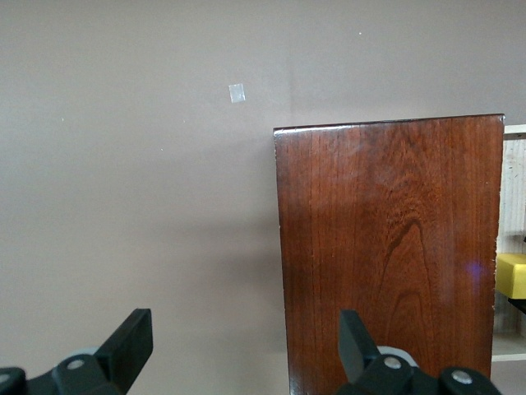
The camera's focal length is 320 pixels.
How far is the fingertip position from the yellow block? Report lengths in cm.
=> approx 40.9 centimeters
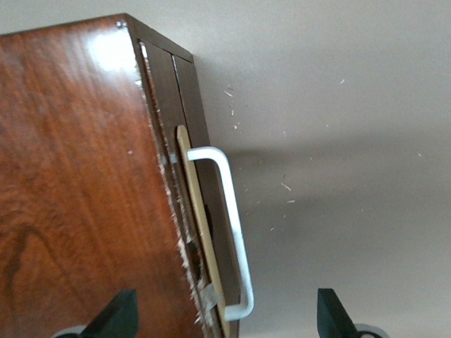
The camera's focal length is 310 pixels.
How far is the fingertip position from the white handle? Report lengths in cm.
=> approx 13.3 centimeters
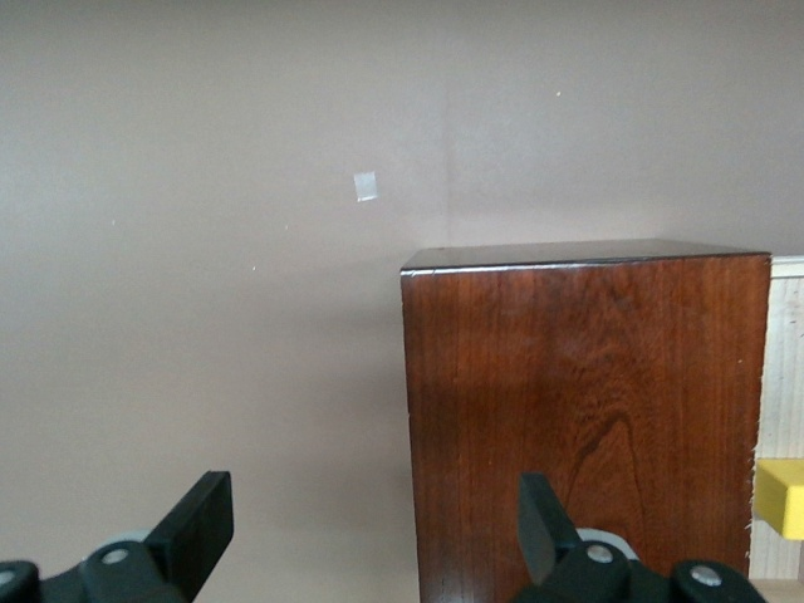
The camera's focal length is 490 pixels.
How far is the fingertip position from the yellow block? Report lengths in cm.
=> approx 40.8 centimeters
